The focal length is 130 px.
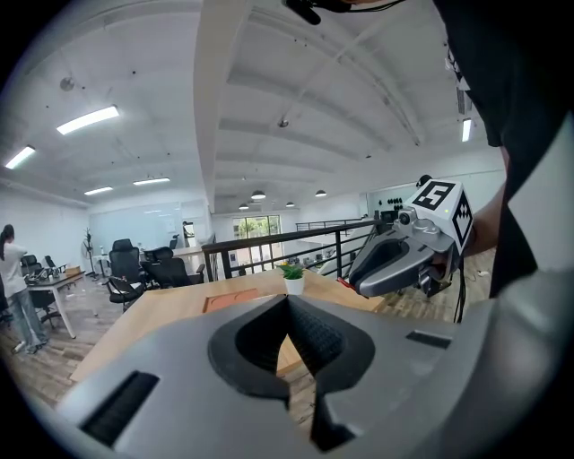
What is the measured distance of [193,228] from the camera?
15.822 feet

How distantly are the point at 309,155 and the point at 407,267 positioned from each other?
565.5 centimetres

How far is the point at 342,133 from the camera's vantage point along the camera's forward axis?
11.811 ft

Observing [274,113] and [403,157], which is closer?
[274,113]

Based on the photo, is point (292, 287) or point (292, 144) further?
point (292, 144)

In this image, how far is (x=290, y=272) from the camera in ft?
2.200

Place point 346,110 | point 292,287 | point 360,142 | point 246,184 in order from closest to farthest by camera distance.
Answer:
1. point 292,287
2. point 346,110
3. point 360,142
4. point 246,184

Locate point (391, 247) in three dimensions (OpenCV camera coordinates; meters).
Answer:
(0.156, 0.027, 0.174)

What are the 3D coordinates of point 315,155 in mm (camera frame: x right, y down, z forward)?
(1083, -2960, 4940)

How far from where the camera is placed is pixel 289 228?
305.64 inches

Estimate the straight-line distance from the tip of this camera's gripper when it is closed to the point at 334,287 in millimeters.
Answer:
715

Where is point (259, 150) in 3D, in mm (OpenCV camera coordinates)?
(-952, -2688, 4131)

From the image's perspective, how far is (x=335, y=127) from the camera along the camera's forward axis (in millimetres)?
3335

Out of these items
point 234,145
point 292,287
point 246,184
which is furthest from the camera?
point 246,184

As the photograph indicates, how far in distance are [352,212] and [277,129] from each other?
17.594 ft

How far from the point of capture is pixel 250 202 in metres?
7.321

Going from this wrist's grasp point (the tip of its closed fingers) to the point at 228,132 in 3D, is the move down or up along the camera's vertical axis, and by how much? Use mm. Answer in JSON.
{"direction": "up", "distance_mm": 2691}

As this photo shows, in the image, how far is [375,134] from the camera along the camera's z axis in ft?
11.309

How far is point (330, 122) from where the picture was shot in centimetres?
309.1

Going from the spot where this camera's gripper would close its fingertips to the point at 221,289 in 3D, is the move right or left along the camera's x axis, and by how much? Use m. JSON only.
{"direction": "left", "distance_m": 0.433}

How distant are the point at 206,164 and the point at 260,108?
197.6 centimetres

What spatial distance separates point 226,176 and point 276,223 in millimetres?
3632

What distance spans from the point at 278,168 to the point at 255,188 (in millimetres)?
2042

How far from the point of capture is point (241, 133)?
3174mm

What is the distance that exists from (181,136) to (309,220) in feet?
22.358

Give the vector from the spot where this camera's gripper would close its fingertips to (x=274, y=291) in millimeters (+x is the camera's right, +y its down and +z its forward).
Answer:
(-82, 300, 618)

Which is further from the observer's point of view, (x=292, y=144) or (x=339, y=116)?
(x=292, y=144)
